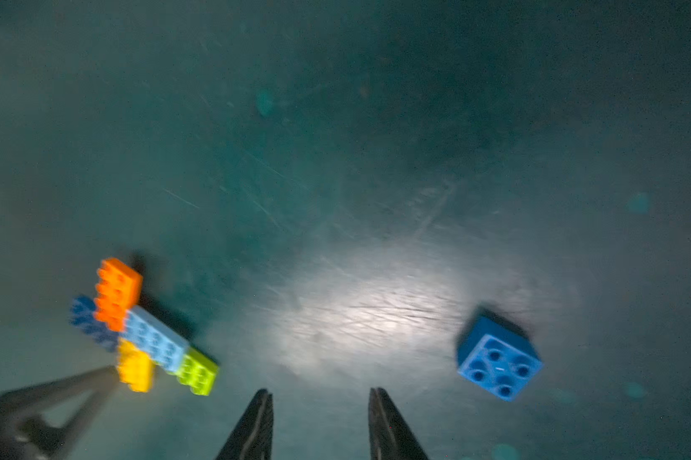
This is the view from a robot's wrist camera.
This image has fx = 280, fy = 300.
Looking at the picture, what's the actual width of the orange brick seen at column 118, row 288? Roughly is fine.
41 mm

So how long's the light blue brick seen at column 151, row 336? Roughly is fine.
66 mm

What distance is the light blue brick seen at column 151, row 336 from the camera at? Roughly is fine.
261 mm

